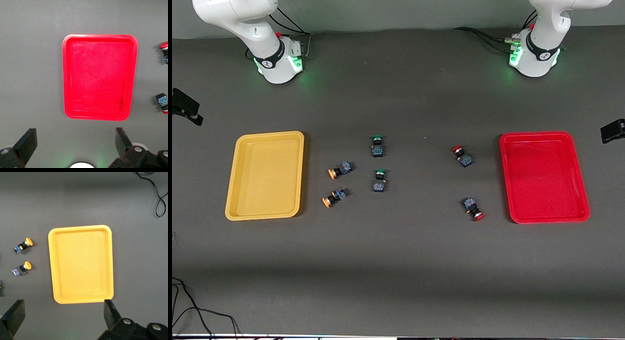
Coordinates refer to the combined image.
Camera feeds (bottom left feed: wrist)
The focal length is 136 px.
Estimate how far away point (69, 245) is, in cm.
60.3
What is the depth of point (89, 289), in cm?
62.5
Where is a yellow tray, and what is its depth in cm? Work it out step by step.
Location: (80, 263)
Edge pixels: (79, 226), (84, 303)
Apparent size = √((84 − 79)² + (303 − 226)²) = 77 px
Physical size ≈ 33.7 cm
Depth = focal length × physical size / apparent size = 136 × 33.7 / 77 = 59.5 cm
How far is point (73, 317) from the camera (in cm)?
64.9
